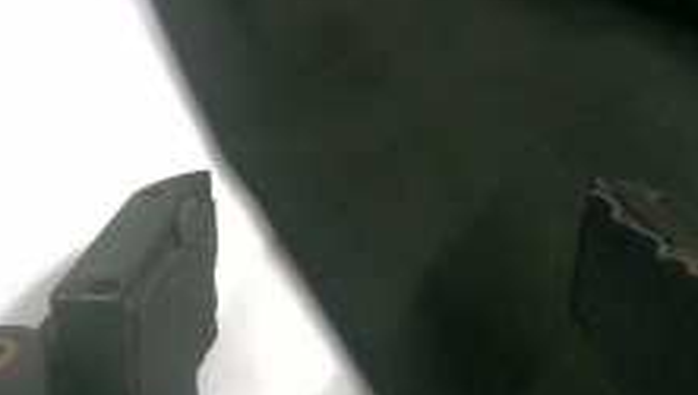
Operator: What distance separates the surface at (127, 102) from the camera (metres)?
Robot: It's about 0.125 m away.
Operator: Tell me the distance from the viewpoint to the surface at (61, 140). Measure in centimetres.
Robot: 12.0 cm from the camera.
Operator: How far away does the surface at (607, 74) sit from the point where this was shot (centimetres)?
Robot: I'd estimate 13.0 cm.
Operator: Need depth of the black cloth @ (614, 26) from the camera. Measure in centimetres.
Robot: It's 14.1 cm away.
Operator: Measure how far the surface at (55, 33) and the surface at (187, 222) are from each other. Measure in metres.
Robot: They're about 0.066 m apart.
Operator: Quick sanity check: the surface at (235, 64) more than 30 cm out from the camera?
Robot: No.
